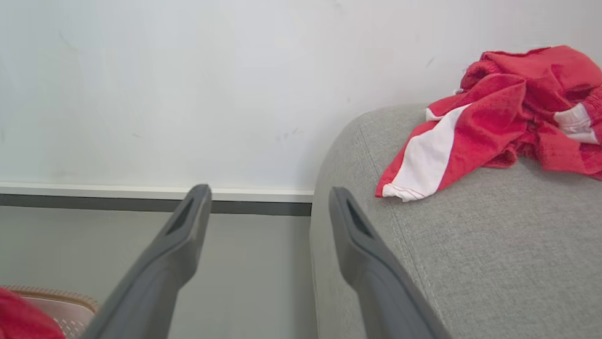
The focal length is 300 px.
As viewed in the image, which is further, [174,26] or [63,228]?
[63,228]

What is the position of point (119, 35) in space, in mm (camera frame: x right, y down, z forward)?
(-287, -213, 449)

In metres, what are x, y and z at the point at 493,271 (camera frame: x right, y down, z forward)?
(0.123, 0.065, 0.198)

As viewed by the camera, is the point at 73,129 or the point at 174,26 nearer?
the point at 174,26

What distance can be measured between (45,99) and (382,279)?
66.4cm

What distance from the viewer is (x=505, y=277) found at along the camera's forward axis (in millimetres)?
193

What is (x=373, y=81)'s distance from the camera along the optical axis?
0.524 meters

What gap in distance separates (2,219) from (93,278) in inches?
12.37

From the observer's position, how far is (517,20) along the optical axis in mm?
477

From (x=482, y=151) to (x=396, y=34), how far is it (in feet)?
0.986

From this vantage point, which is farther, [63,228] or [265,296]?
[63,228]

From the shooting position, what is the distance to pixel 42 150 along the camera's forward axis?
0.561 m

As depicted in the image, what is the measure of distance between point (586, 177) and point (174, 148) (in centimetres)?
58.6

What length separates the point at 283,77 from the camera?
50.9 centimetres

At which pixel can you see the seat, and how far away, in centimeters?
(527, 249), 20.4 centimeters

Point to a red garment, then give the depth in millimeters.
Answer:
(521,108), 271 millimeters

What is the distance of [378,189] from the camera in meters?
0.272

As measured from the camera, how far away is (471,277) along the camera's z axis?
0.199m

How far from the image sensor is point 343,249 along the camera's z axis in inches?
3.46
